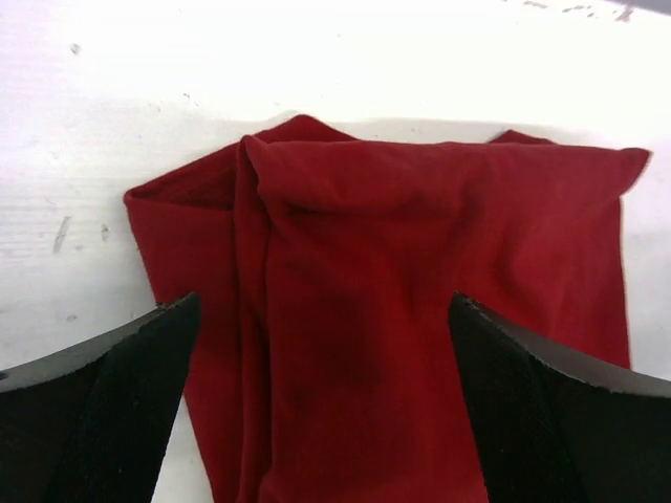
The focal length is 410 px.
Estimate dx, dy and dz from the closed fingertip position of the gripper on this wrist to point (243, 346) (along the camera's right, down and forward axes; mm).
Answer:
(-35, 15, 28)

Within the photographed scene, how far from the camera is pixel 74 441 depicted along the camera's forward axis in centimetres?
8.0

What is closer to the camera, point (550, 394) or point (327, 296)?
point (550, 394)

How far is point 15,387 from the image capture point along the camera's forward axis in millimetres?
69

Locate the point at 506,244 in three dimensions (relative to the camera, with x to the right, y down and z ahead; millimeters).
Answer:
(81, -5, 200)

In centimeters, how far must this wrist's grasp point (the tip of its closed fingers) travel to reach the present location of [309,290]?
2.9

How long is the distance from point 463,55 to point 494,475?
213 mm

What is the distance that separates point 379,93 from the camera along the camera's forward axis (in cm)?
21.1

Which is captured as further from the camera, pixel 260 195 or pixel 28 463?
pixel 260 195

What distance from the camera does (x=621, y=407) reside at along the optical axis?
0.200 ft

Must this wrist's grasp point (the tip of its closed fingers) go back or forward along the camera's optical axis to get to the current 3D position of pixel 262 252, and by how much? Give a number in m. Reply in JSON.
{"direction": "forward", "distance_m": 0.026}

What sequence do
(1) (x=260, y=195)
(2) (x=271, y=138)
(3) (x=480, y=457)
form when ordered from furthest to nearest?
(2) (x=271, y=138) → (1) (x=260, y=195) → (3) (x=480, y=457)

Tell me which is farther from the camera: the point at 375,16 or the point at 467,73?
the point at 467,73

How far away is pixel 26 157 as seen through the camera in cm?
15.6

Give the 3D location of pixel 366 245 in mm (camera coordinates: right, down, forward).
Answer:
(11, -4, 181)

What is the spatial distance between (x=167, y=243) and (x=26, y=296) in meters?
0.06

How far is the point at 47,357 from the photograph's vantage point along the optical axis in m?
0.09

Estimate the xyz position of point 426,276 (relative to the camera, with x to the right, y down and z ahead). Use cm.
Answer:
(3.9, 1.0, 19.1)

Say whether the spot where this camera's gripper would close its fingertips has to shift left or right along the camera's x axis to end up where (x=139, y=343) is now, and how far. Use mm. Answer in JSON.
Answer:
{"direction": "left", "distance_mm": 44}

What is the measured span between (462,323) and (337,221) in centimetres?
6.9

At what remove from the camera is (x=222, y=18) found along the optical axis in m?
0.18

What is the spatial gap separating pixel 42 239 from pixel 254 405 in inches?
4.25

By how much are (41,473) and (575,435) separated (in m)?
0.10

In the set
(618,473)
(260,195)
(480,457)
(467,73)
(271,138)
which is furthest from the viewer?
(467,73)

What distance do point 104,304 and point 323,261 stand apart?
9.3 cm

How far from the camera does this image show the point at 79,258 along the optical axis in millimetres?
165

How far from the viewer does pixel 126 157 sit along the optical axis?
0.17 meters
